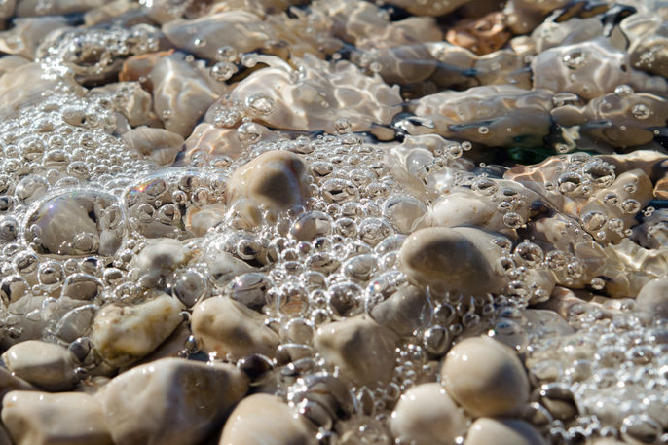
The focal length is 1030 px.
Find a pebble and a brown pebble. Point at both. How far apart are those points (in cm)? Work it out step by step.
Pebble: pixel (452, 260), depth ≈ 35.1 cm
Brown pebble: pixel (480, 33), depth ≈ 51.0 cm
Gap across the image ≈ 10.9 cm
Depth gap = 51.0 - 35.1 = 15.9 cm
Straight-line distance = √(gap across the image² + depth gap²) = √(10.9² + 15.9²) = 19.3 cm
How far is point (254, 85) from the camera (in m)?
0.468
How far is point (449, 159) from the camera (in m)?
0.433
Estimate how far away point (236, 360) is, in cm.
35.2
